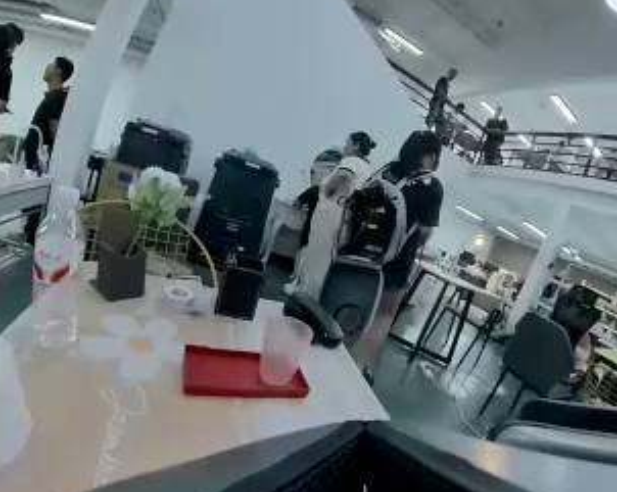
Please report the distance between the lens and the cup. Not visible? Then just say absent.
~47cm
